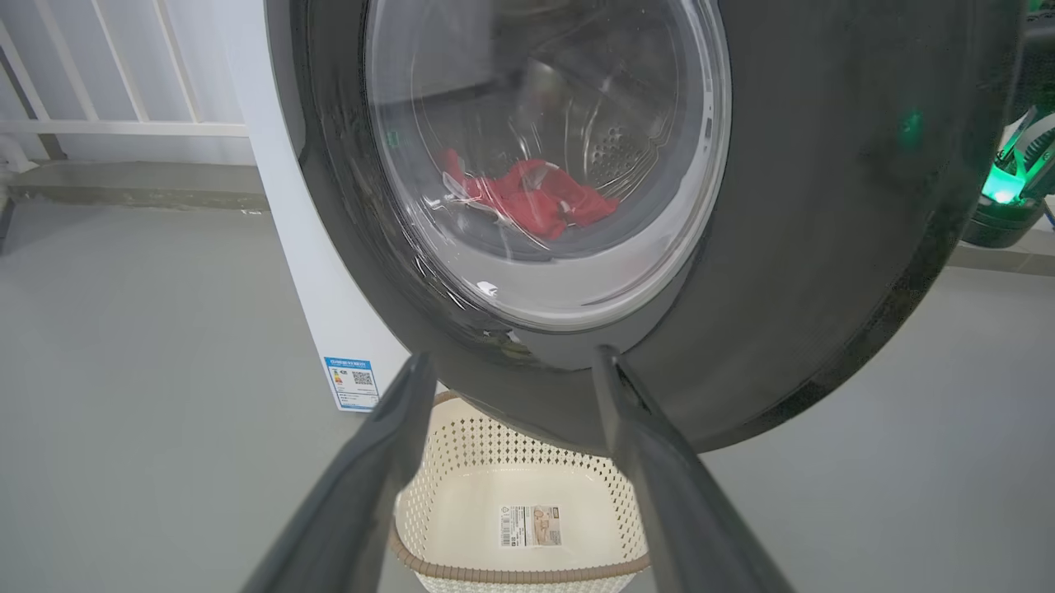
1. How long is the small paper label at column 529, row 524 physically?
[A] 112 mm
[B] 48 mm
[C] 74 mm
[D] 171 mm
[C]
